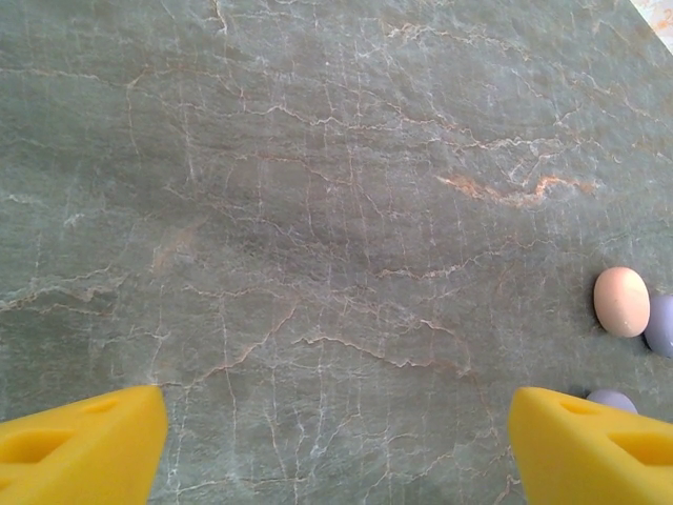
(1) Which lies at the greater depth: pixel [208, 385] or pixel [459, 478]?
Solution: Pixel [459, 478].
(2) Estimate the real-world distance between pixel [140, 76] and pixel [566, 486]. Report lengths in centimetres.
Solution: 17.2 centimetres.
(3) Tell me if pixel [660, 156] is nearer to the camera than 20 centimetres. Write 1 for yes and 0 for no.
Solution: 0
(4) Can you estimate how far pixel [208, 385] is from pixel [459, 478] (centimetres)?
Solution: 13.6 centimetres.
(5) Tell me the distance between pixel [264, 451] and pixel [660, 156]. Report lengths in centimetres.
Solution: 45.9 centimetres.
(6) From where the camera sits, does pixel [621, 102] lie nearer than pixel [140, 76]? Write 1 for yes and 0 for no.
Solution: 0
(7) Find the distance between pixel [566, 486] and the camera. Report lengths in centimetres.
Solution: 7.1 centimetres.
